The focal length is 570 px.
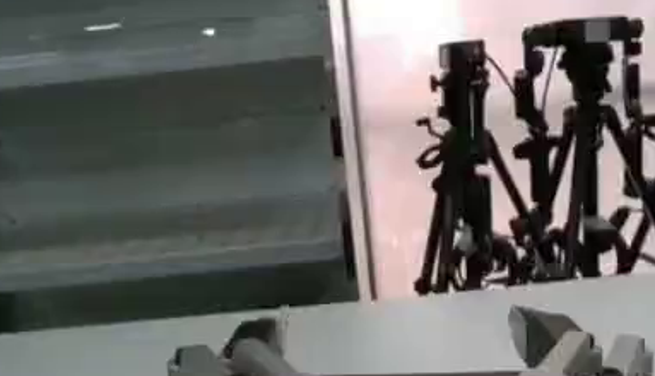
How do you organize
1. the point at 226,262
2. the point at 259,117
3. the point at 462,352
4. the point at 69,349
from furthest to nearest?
the point at 259,117 > the point at 226,262 > the point at 69,349 > the point at 462,352

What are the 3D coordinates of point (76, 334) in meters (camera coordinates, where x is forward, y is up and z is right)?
(0.612, -0.152, -0.258)

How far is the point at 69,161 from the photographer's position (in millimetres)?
1437

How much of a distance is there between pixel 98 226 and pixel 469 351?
1.10 metres

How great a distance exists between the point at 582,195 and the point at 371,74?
0.62 m

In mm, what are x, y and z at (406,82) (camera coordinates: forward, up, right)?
(1466, 272, 207)

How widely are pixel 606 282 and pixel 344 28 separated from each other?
0.99m

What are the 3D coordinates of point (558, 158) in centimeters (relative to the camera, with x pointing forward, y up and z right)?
(114.0, 6.3, 48.3)

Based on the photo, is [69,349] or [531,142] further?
[531,142]

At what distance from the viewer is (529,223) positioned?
1115mm

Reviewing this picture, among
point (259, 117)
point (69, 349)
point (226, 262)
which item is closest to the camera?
point (69, 349)

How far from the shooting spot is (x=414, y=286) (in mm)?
1460

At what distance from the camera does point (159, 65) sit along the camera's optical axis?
1.01m

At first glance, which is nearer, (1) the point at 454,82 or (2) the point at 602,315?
(2) the point at 602,315

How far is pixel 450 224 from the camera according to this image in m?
1.10

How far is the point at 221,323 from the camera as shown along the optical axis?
58.2 cm

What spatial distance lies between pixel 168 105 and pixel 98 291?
19.45 inches

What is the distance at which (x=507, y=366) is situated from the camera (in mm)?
419

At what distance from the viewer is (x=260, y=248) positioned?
1050mm

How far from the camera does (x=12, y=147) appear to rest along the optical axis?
4.744 feet

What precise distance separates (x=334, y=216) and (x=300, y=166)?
240mm

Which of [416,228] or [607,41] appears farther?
[416,228]

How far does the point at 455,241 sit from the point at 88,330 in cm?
69.5
